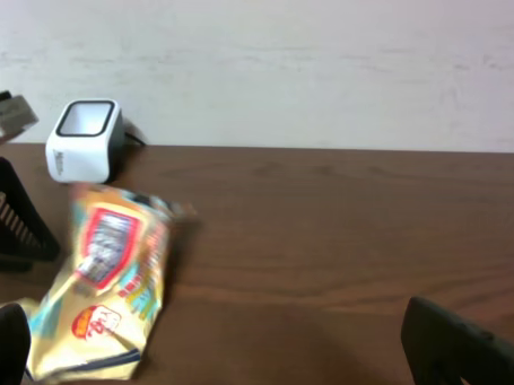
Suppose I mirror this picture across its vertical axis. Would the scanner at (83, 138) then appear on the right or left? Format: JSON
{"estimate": "right"}
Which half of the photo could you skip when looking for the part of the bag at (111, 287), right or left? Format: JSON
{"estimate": "right"}
